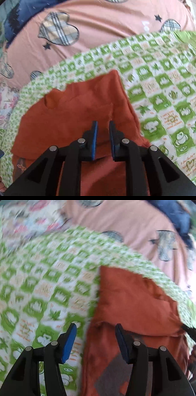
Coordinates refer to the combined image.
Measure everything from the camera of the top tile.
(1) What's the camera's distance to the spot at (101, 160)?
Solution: The camera is 0.123 meters from the spot at (101, 160).
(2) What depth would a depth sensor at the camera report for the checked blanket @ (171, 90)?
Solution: Estimated at 0.159 meters.
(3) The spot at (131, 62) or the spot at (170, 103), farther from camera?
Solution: The more distant is the spot at (131, 62).
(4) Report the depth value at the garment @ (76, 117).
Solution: Maybe 0.224 meters.
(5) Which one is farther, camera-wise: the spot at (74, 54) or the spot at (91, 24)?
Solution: The spot at (74, 54) sits farther back.
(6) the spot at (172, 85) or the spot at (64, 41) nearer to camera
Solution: Going with the spot at (172, 85).
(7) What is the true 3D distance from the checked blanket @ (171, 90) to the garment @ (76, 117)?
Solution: approx 0.236 meters
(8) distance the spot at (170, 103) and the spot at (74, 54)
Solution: Close to 0.418 meters.
